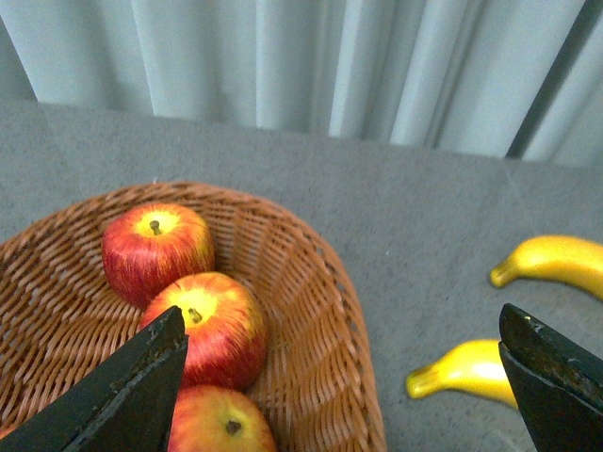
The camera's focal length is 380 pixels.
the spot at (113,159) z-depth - 43.2 centimeters
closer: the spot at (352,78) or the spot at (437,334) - the spot at (437,334)
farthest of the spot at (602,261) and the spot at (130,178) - the spot at (130,178)
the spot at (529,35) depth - 41.8 centimeters
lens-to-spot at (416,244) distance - 36.6 centimeters
